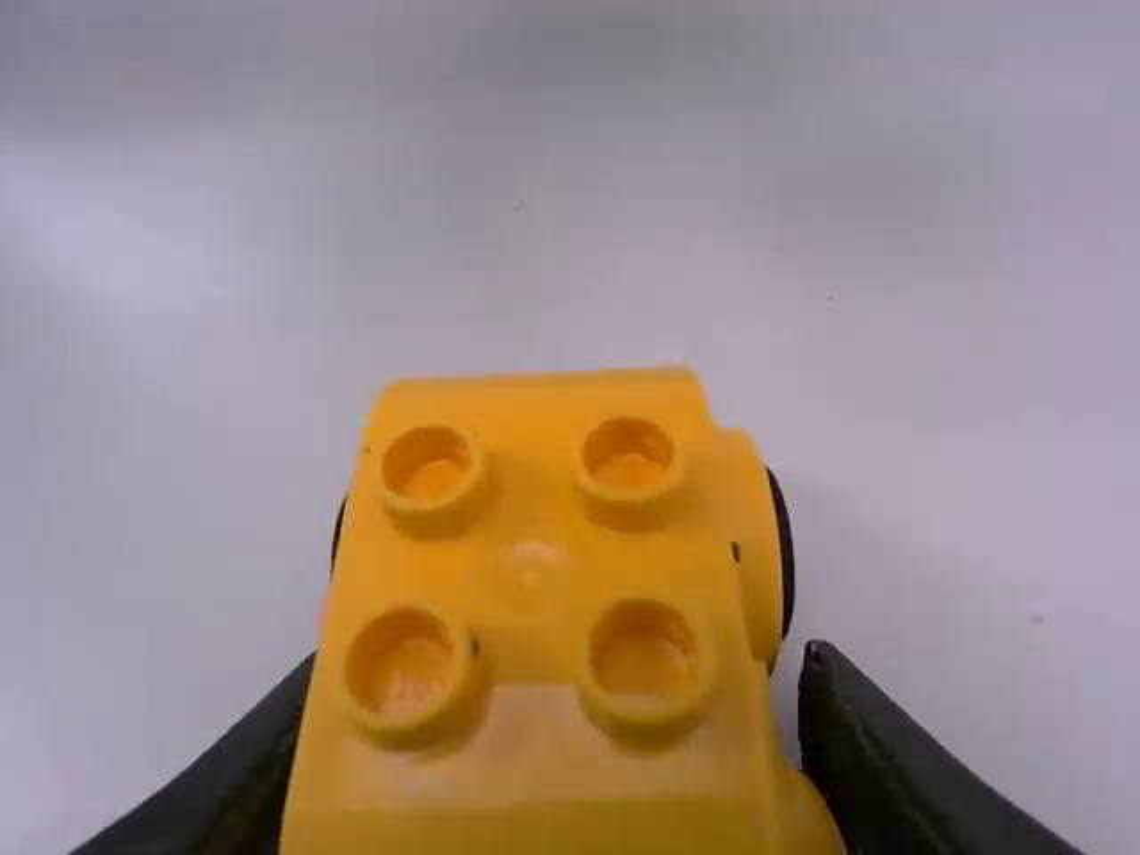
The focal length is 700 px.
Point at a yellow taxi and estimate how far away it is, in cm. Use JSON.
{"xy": [535, 588], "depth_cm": 6.7}
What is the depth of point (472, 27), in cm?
23.9
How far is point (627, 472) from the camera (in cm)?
7.3
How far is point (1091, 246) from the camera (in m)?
0.155
